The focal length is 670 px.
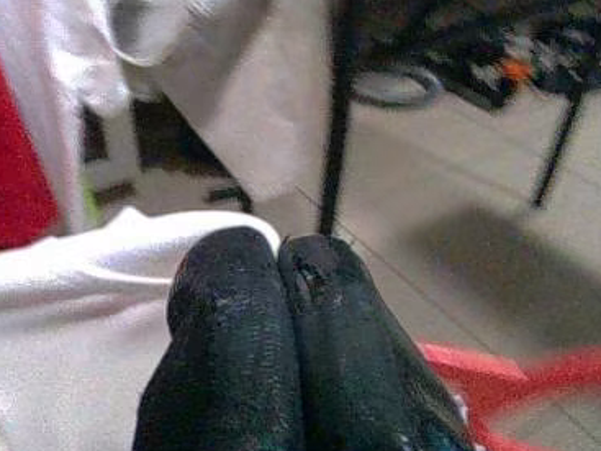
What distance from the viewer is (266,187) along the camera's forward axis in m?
0.866

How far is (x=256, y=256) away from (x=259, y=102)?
75.4 cm

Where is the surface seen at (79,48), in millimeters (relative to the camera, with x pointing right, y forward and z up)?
(-203, 591, 163)

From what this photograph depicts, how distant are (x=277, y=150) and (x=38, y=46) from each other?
0.341 meters

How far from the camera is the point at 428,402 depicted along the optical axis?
0.065 m

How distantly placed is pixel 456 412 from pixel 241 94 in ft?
2.567

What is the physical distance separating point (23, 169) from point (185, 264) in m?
0.564

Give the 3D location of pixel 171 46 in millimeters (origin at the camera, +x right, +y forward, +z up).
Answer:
(-133, 673, 184)

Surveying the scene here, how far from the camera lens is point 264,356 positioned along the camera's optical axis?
0.215ft

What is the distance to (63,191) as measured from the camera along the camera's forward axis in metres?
0.667

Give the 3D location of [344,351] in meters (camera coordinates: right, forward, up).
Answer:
(0.004, 0.069, -0.013)

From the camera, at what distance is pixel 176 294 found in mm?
79

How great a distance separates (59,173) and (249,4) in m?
0.309

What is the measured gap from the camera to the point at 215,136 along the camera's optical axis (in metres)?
0.861

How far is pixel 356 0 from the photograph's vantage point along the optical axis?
2.739 feet

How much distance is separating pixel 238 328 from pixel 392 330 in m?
0.017

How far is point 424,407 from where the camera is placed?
0.065 metres

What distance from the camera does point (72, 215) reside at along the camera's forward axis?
690mm
